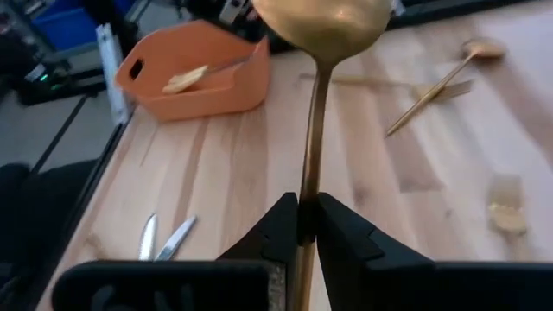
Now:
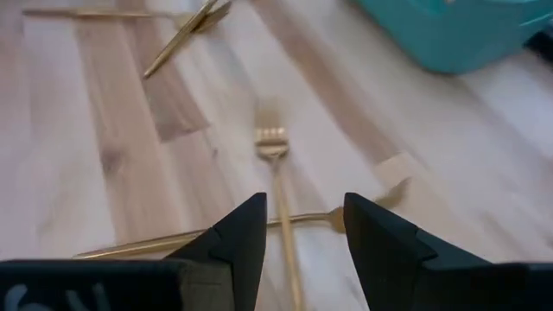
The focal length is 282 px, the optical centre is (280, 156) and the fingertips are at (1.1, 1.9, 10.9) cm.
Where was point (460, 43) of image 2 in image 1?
out of view
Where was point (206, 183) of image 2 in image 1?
[439, 236]
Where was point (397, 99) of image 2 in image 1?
out of view
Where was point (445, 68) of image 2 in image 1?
out of view
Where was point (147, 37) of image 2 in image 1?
[387, 102]
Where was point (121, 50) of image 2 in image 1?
[367, 111]
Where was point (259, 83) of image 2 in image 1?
[495, 158]
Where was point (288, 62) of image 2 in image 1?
[529, 144]
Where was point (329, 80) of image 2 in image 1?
out of view
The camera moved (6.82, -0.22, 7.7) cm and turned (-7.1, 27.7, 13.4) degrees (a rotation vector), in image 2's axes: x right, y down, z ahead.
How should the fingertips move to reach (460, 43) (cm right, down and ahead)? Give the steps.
Match in image 1: out of view, so can't triangulate
Depth by eye ≈ 21.1 cm
Right of the camera ≈ 13.7 cm
Down from the camera ≈ -8.6 cm
Offset = (right, down, depth) − fingertips = (13.7, -8.6, 21.1) − (1.1, 1.9, 10.9) = (12.6, -10.5, 10.2) cm
Between the fingers? no
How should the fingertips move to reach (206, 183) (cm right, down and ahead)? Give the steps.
Match in image 1: (439, 236)
Lens distortion: small
Corrected for the turn = (439, 236) rotated by (7.1, -27.7, -13.4) degrees = (296, 173)
Parallax in x = 296 − 206 = 90 px
Pixels from centre = 296 − 280 = 16 px
Depth = (focal length × move right − pixels from centre × move ahead) ÷ parallax = (282 × 6.82 − 16 × 7.7) ÷ 90 = (1923.24 − 123.2) ÷ 90 = 1800.04 ÷ 90 = 20.0 cm
Right of the camera = (x − centre x) × depth ÷ focal length = (206 − 280) × 20.0 ÷ 282 = -5.2 cm
Down from the camera = (y − centre y) × depth ÷ focal length = (183 − 156) × 20.0 ÷ 282 = 1.9 cm
Offset = (right, down, depth) − fingertips = (-5.2, 1.9, 20.0) − (1.1, 1.9, 10.9) = (-6.3, 0.0, 9.1) cm
Between the fingers? no
